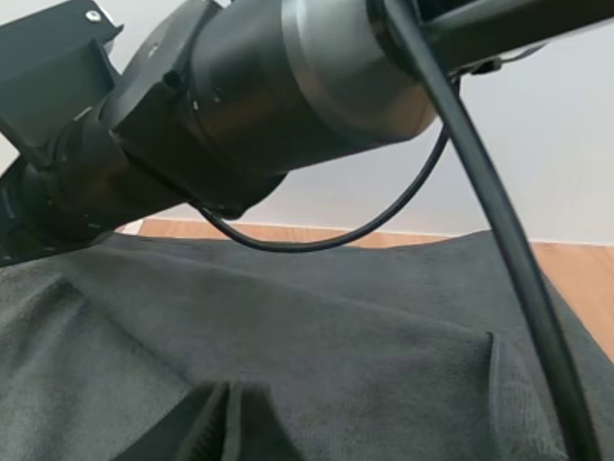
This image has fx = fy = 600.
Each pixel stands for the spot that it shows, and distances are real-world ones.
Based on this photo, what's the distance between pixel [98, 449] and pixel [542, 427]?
21.2cm
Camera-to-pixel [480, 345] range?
36.2cm
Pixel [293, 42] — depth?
17.1cm
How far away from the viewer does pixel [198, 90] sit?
20.4cm
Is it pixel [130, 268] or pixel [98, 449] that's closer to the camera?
pixel [98, 449]
